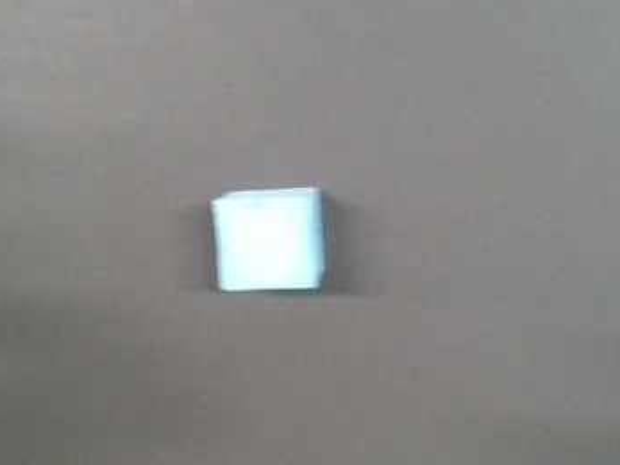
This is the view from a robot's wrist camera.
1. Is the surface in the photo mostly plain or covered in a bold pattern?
The surface is mostly plain.
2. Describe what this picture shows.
A pale, whitish-blue square object sits alone on a plain grey-brown surface in a slightly blurry view.
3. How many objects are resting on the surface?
There is one object on the surface.
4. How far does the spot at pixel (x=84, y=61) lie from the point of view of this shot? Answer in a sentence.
The spot at pixel (x=84, y=61) lies at roughly 48.2 centimetres from the camera.
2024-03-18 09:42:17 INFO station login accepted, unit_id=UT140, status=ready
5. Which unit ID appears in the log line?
UT140
